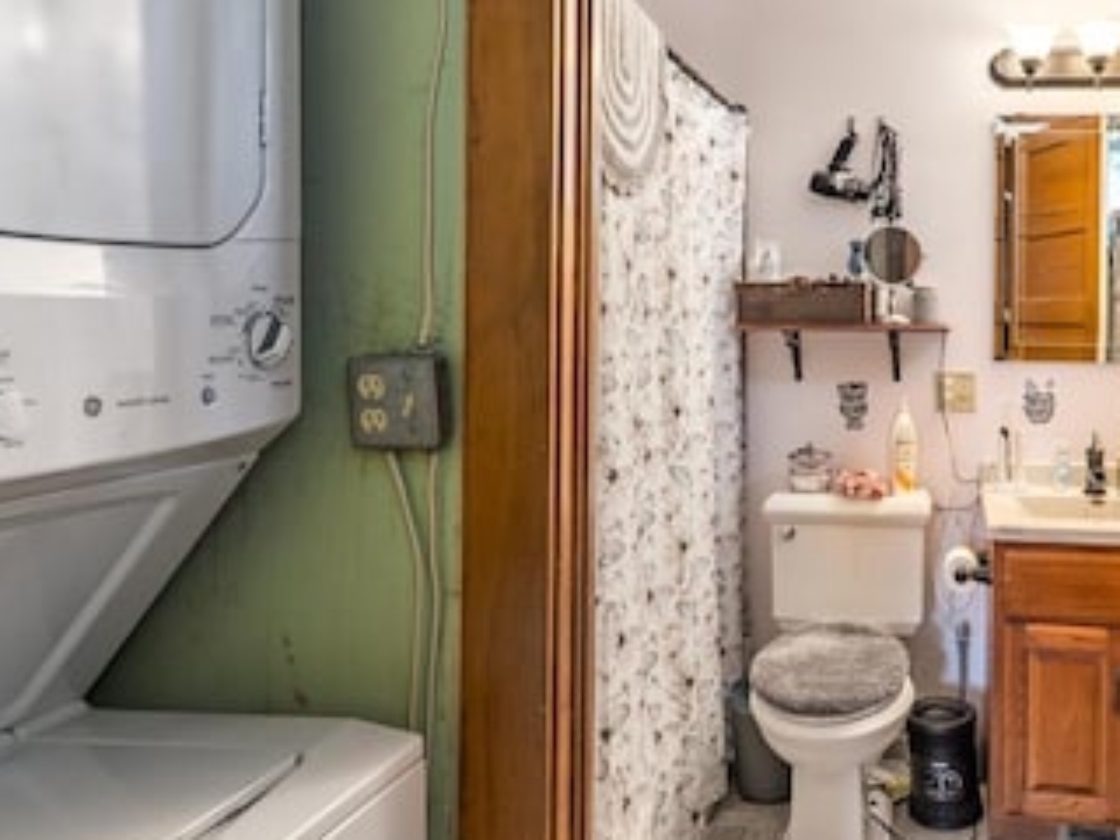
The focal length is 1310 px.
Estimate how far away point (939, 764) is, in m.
3.23
